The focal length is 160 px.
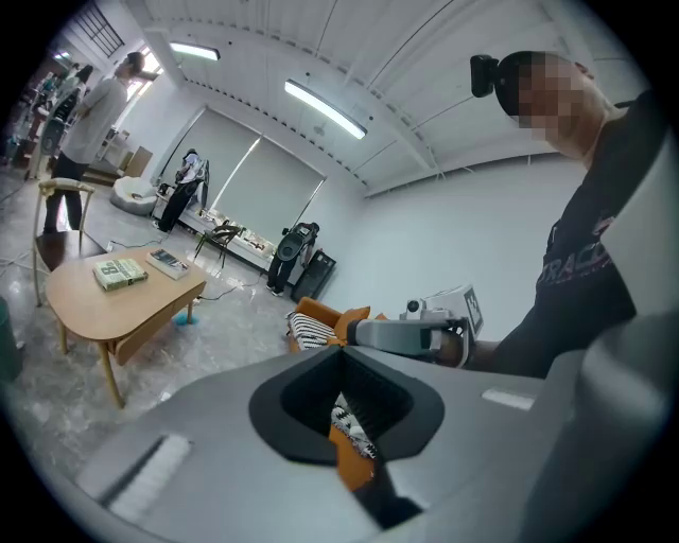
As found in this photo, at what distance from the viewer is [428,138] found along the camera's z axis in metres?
1.492

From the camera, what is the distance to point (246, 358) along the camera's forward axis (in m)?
1.105

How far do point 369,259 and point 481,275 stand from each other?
1581mm

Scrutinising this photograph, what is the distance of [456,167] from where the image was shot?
1452mm

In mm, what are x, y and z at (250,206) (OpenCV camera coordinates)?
(-1891, -1360, 3093)

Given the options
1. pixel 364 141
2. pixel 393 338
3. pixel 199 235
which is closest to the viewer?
pixel 393 338

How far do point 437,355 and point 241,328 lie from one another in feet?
5.693

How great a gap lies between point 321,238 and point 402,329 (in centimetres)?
351.1

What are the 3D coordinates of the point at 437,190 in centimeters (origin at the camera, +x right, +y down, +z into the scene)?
(132.4, -104.7, 180.4)

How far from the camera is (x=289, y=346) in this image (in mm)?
1607

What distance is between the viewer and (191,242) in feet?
7.600

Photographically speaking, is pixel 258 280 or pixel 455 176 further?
pixel 258 280

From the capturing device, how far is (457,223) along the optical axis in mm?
1393

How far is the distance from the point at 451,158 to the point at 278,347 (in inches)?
118.90

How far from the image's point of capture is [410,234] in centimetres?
194.7

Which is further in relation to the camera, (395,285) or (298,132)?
(298,132)

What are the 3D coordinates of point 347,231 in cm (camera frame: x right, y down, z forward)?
(21.8, -86.9, 367.5)

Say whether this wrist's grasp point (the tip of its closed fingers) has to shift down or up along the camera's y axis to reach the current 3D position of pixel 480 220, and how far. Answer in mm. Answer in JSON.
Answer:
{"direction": "up", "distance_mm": 513}

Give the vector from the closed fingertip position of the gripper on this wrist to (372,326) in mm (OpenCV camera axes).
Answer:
(21, -5, 19)

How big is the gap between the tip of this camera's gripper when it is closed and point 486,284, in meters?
1.420

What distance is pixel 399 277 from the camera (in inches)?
70.60

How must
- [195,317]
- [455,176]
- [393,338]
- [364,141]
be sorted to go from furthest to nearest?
[364,141] → [455,176] → [195,317] → [393,338]

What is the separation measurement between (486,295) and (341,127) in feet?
9.639

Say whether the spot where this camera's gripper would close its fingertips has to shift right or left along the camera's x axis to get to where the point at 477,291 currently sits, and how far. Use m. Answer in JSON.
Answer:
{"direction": "right", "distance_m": 1.083}

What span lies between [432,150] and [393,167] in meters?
0.849

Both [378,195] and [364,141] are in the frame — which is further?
[378,195]

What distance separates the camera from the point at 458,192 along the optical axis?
4.894ft
